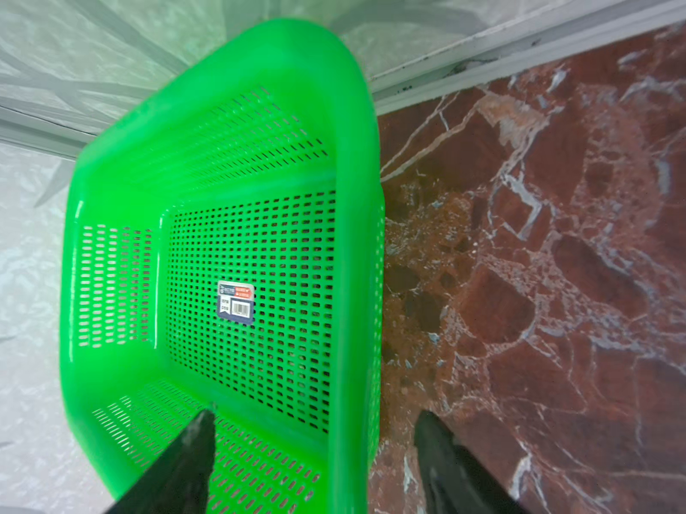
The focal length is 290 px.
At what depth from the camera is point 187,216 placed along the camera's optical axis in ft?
1.077

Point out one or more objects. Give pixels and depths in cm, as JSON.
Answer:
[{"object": "sticker", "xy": [236, 302], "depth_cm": 27.3}, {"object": "basket", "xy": [356, 177], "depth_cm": 10.3}]

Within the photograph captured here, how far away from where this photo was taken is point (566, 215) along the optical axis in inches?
5.94

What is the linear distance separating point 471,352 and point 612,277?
0.069 metres

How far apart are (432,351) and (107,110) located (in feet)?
1.342

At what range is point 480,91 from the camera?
0.172m

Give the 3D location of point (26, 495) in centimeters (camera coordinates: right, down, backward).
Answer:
(-41.9, 29.6, -33.4)

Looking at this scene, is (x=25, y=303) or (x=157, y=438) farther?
(x=25, y=303)

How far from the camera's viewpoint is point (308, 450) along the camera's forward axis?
21.4 cm

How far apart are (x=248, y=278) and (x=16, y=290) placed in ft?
1.104

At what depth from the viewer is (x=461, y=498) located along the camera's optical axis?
69 millimetres

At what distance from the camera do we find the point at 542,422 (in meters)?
0.152

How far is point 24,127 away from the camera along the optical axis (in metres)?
0.307

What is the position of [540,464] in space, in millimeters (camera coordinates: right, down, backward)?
(95, 95, -152)

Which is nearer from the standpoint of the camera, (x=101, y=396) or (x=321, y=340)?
(x=321, y=340)

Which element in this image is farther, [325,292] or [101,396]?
[101,396]

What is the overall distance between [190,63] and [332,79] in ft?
0.669

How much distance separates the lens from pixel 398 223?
0.195 metres
